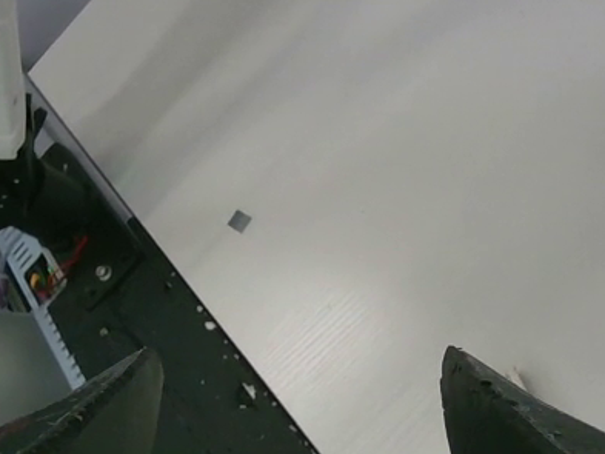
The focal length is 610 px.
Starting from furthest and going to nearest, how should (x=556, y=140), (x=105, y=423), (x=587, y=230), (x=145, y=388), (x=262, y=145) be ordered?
(x=262, y=145)
(x=556, y=140)
(x=587, y=230)
(x=145, y=388)
(x=105, y=423)

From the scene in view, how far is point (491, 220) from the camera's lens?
1.257 feet

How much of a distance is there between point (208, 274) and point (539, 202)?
248 mm

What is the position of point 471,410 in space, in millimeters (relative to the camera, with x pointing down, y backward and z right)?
(36, -117, 34)

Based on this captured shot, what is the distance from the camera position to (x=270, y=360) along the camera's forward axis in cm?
41.6

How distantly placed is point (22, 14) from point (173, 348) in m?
0.513

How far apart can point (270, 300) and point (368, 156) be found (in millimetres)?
128

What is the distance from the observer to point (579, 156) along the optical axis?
374 mm

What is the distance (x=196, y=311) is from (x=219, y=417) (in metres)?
0.087

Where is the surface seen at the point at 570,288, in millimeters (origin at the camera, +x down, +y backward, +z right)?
(36, -344, 155)

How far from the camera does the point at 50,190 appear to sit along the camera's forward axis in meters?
0.514

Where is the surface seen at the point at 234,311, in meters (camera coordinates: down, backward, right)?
(0.064, -0.447, -0.050)

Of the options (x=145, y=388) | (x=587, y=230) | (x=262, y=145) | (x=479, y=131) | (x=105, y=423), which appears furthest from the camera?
(x=262, y=145)

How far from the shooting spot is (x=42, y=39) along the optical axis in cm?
78.0

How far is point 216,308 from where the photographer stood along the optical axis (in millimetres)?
456

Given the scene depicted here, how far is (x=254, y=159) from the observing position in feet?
1.641

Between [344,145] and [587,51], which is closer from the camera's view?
[587,51]

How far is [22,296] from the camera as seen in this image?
56.4cm

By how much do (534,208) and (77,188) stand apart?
38.4 centimetres

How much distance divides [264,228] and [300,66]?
5.78 inches

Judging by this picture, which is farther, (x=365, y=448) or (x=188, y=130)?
(x=188, y=130)

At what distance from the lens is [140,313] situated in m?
0.487

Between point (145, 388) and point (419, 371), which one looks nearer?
point (145, 388)
